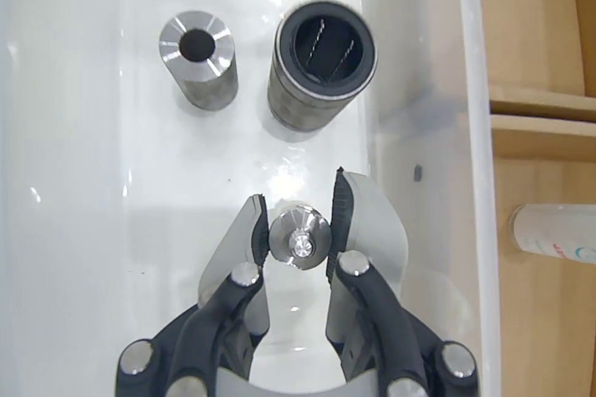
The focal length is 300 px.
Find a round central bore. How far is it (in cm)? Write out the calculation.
Location: (197, 48)
Edges: (178, 45), (215, 45)
Apparent span = 215 - 178 = 37 px
Physical span: about 1.9 cm
Depth = focal length * physical span / apparent span = 300 * 1.9 / 37 = 15.4 cm
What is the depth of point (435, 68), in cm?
14.7
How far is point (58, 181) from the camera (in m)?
0.136
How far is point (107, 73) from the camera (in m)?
0.182
